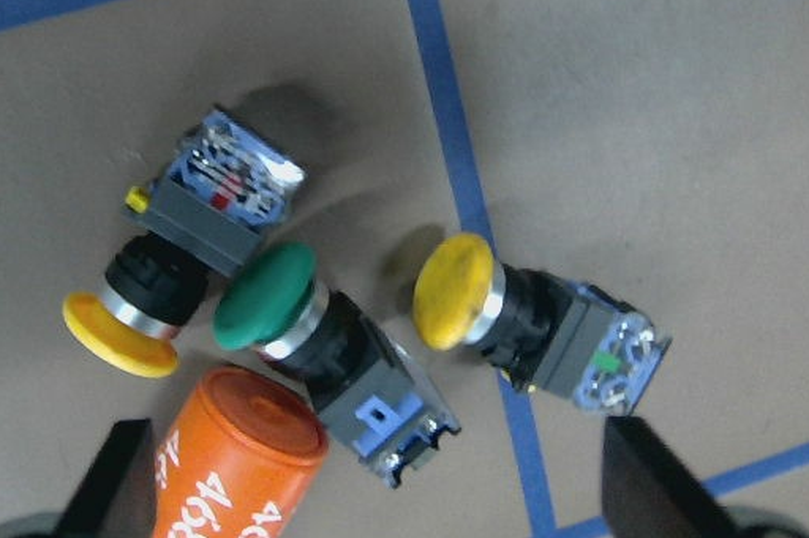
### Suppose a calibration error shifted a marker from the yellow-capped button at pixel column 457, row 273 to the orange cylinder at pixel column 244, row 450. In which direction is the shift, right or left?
left

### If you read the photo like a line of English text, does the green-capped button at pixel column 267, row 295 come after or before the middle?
before

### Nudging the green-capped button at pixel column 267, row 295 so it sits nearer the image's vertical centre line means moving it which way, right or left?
right

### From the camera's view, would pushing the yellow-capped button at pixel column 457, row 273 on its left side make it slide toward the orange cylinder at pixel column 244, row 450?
no

